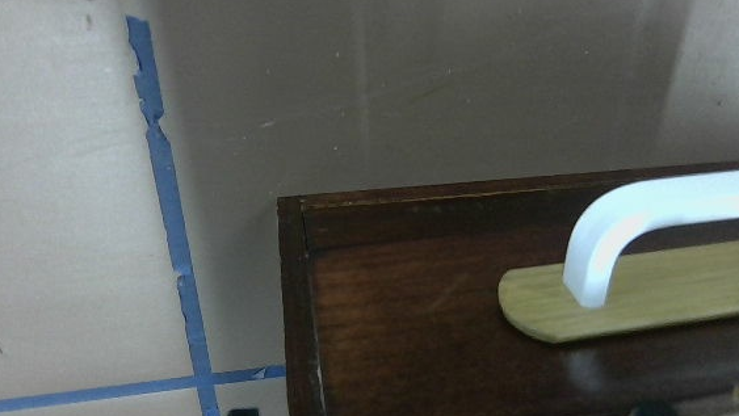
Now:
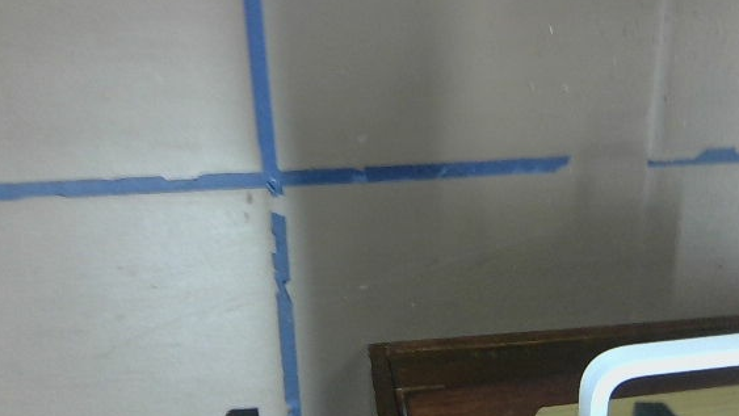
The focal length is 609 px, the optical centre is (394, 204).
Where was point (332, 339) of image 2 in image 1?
[230, 192]
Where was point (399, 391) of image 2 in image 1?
[310, 256]
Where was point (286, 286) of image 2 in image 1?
[159, 122]
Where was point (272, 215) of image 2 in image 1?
[127, 20]
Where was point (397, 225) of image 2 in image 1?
[311, 38]
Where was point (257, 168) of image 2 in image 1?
out of view
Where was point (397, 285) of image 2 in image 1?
[313, 122]
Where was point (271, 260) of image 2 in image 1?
[132, 85]
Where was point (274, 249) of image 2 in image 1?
[137, 70]
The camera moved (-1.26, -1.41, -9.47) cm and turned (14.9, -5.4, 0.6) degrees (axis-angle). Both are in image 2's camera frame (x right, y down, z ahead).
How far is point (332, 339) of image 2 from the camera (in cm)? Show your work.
In image 1: (230, 192)
Lens distortion: small
Without the rotation = (230, 192) rotated by (-14.9, 5.4, -0.6) degrees = (287, 353)
Shift in x = 287 − 332 = -45 px
Pixels from centre = 287 − 394 = -107 px
Depth = (focal length × move right − pixels from centre × move ahead) / shift = (609 × (-1.26) − (-107) × (-9.47)) / (-45) = (-767.34 − 1013.29) / (-45) = -1780.63 / (-45) = 39.6 cm
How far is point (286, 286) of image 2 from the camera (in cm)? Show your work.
In image 1: (159, 122)
Lens distortion: small
Without the rotation = (159, 122) rotated by (-14.9, 5.4, -0.6) degrees = (223, 284)
Shift in x = 223 − 286 = -63 px
Pixels from centre = 223 − 394 = -171 px
Depth = (focal length × move right − pixels from centre × move ahead) / shift = (609 × (-1.26) − (-171) × (-9.47)) / (-63) = (-767.34 − 1619.37) / (-63) = -2386.71 / (-63) = 37.9 cm
